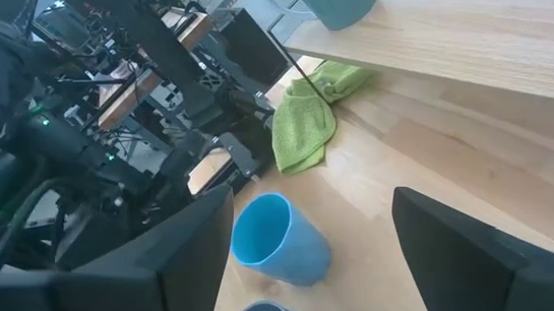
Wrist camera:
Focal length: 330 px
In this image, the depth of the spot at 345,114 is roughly 54.9 cm.
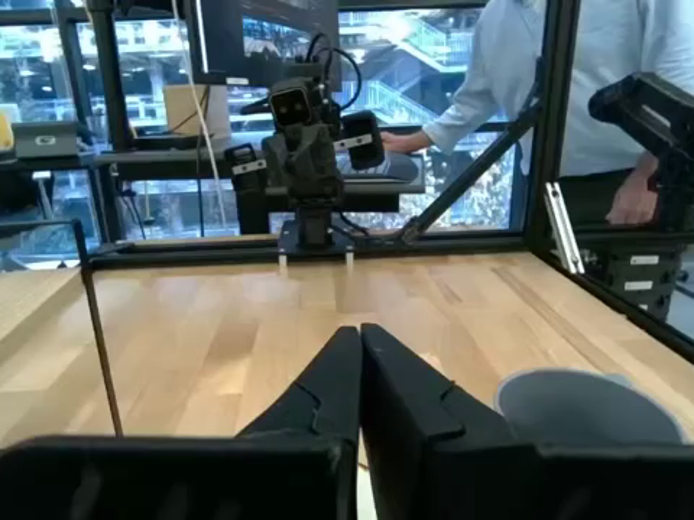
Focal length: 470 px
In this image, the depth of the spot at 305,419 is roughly 6.2 cm.
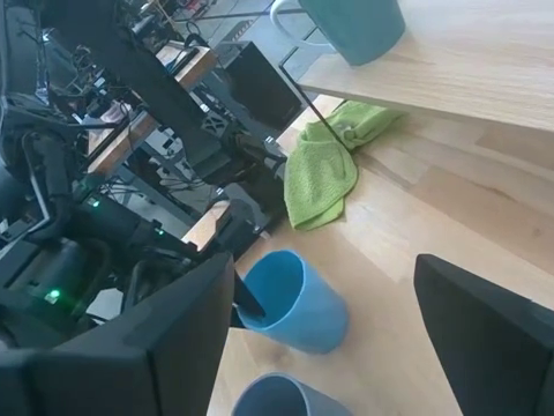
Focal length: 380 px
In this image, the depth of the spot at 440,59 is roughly 33.1 cm.
